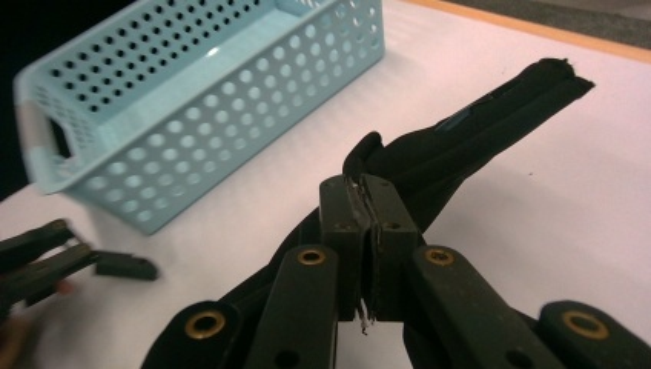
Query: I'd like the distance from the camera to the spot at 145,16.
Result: About 13.6 in
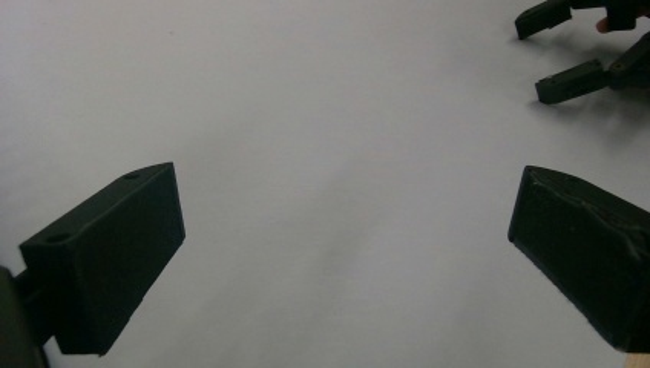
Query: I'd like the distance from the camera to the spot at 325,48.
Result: About 10.8 in
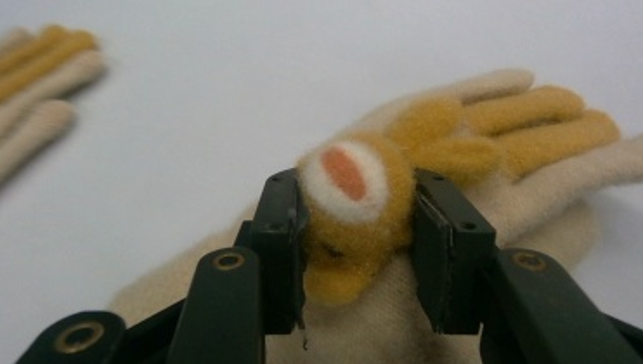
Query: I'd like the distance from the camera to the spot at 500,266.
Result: About 2.7 in
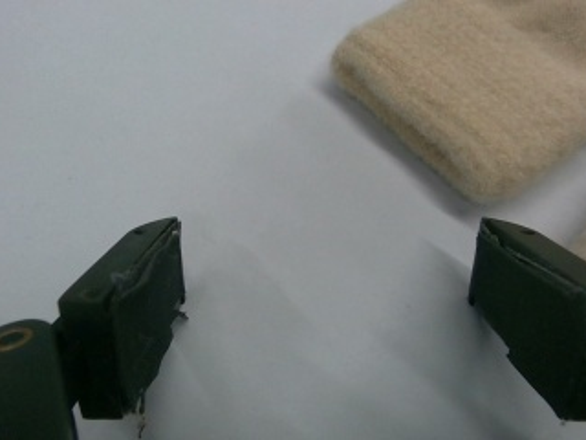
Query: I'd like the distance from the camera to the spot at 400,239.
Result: About 4.4 in
